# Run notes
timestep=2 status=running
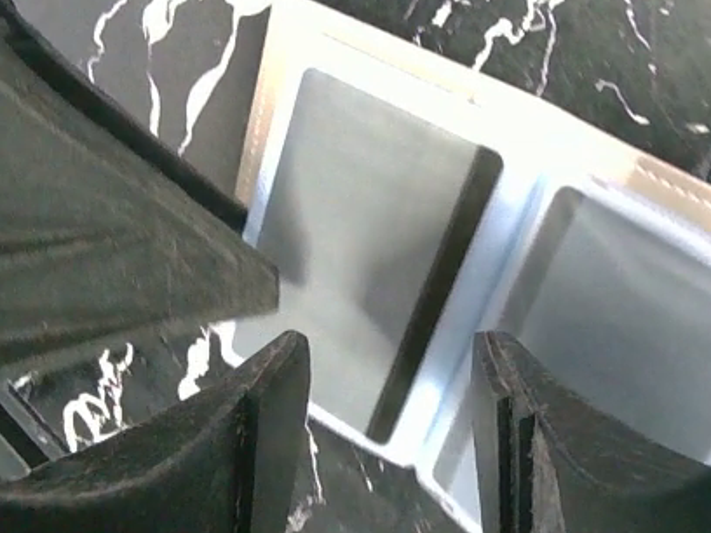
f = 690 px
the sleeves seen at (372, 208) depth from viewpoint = 0.164 m
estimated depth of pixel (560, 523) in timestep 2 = 0.074 m
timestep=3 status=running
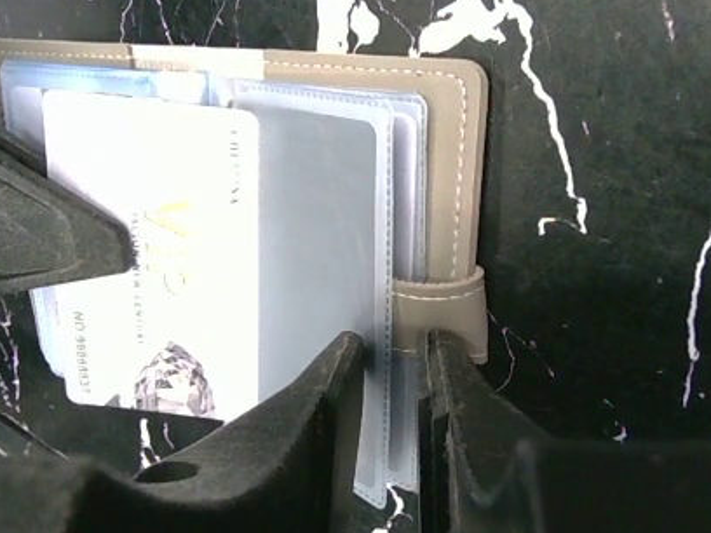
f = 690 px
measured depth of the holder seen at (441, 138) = 0.138 m
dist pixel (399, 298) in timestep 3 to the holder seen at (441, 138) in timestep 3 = 0.035 m
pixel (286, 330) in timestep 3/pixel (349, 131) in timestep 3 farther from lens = pixel (286, 330) in timestep 3
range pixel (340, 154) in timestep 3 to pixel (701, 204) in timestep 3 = 0.072 m
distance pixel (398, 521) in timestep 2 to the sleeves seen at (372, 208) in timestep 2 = 0.098 m
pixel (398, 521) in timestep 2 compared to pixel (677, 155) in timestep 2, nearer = pixel (677, 155) in timestep 2
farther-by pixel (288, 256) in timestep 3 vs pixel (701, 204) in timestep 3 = 0.048 m
